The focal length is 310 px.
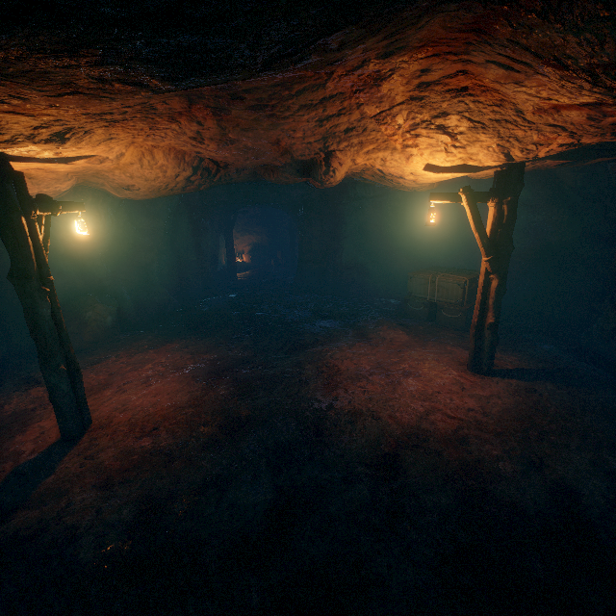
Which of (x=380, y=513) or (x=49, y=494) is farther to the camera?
(x=49, y=494)

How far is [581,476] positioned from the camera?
456 centimetres

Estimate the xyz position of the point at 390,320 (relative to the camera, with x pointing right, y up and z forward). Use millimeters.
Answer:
(2941, -464, 11008)

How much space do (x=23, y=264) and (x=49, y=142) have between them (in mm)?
1943

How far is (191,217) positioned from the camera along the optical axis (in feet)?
48.0

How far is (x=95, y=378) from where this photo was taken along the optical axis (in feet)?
25.7

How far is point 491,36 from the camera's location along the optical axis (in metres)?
2.49

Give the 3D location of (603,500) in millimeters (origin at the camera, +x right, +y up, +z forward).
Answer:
(4001, -2609, 4164)

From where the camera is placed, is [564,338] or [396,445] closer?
[396,445]

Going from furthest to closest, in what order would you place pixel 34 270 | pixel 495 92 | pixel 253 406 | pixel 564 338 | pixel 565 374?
pixel 564 338
pixel 565 374
pixel 253 406
pixel 34 270
pixel 495 92

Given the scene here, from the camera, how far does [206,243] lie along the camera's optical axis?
648 inches

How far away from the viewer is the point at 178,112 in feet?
15.2

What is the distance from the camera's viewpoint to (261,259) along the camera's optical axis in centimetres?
2464

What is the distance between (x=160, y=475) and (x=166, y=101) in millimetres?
5479

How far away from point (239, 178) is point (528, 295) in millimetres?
10970

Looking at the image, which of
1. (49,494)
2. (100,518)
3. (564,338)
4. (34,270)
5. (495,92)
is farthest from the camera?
(564,338)

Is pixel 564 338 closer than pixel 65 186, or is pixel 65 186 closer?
pixel 65 186

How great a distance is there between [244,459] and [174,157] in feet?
21.9

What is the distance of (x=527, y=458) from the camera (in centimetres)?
495

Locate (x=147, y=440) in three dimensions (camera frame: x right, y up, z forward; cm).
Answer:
(-292, -242, 562)

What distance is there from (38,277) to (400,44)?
237 inches

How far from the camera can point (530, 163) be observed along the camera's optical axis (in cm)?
664

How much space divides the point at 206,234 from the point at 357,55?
47.5ft
